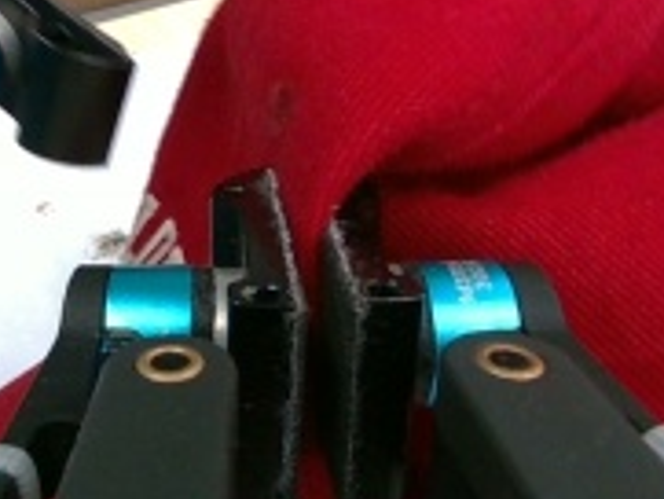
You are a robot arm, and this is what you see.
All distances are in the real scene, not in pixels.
Operator: how far apart the point at 240,210 and the point at 302,398
Roughly is fine.
Robot: approximately 3 cm
Operator: Based on this photo, what's the distance between the point at 75,144 and the point at 390,155? Roughly is fine.
Robot: approximately 5 cm
Operator: Estimate how far from the lens the point at 390,155 is. Roughly is fine.
Robot: approximately 9 cm
Operator: Let me check the distance from the point at 332,130 to the point at 9,346. Roughly is fine.
Robot: approximately 30 cm
Operator: Tell me whether the point at 75,144 is closer to the camera than the point at 335,38. Reply YES or NO.
Robot: NO
Operator: So is the point at 240,210 further from the camera than 5 cm, would you say? Reply YES or NO.
Robot: YES
Operator: distance from camera to the point at 302,398? Roughly is fine.
Robot: approximately 9 cm
Operator: Find the depth of the point at 9,346. Roughly is fine.
Robot: approximately 34 cm
